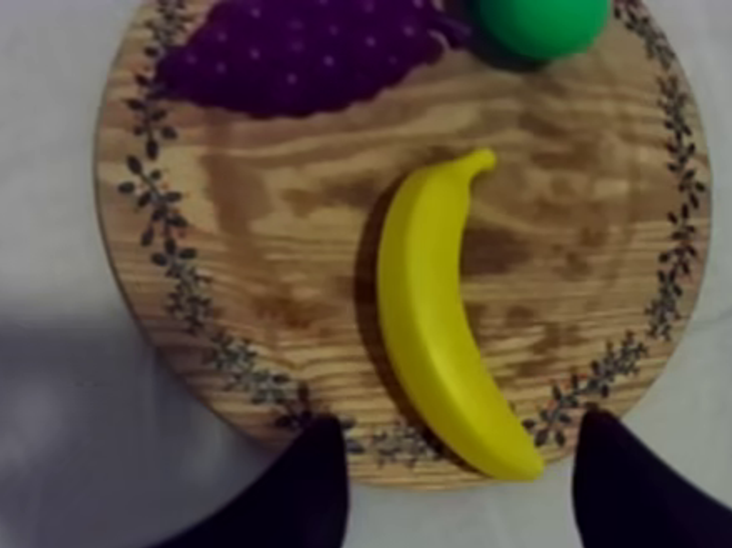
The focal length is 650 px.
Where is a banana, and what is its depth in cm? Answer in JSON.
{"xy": [447, 382], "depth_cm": 26.7}
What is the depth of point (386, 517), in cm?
29.3
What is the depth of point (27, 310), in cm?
24.2
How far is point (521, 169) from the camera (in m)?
0.34
